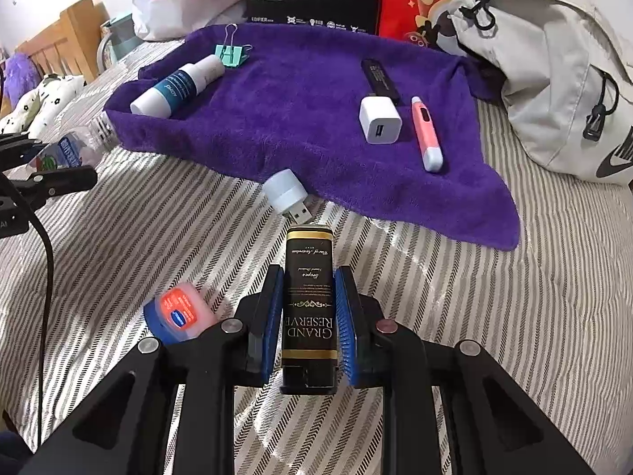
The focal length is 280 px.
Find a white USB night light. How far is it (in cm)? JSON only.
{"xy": [286, 194], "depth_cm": 16.5}
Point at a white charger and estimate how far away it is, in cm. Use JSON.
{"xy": [380, 120], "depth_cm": 19.3}
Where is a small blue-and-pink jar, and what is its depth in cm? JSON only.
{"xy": [179, 315], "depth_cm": 12.4}
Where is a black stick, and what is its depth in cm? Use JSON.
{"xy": [378, 78], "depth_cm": 25.0}
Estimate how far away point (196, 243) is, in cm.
16.8
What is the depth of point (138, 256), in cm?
16.2
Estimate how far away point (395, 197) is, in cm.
16.1
